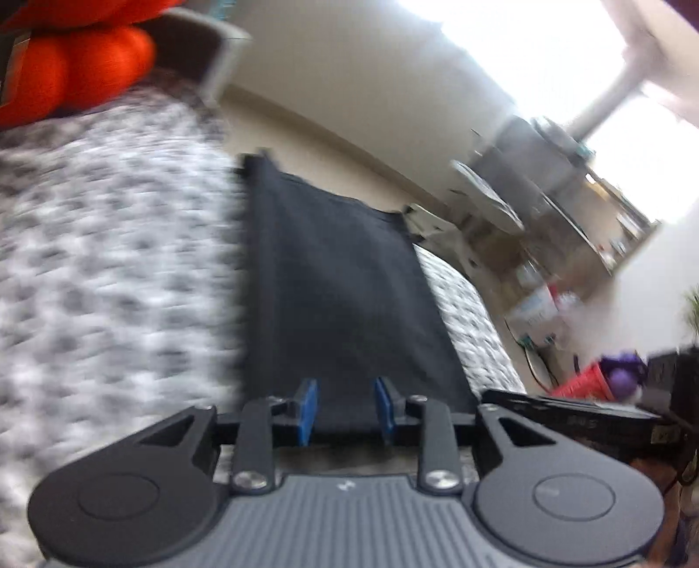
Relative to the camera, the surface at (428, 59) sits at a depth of 163.7 cm.
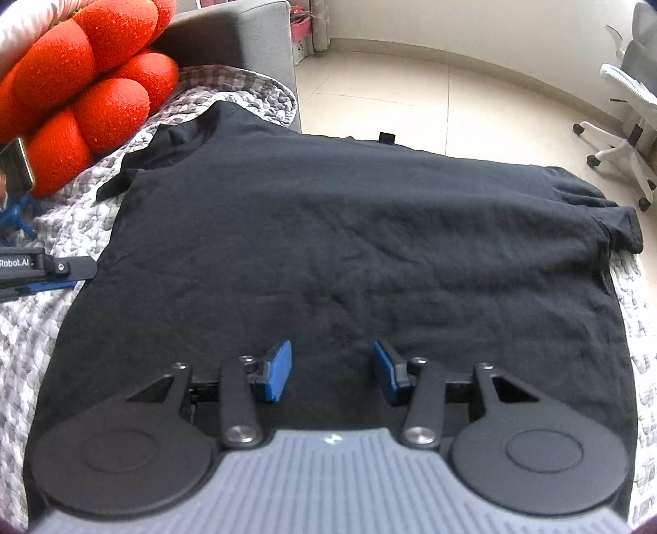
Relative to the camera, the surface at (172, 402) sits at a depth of 7.2 cm.
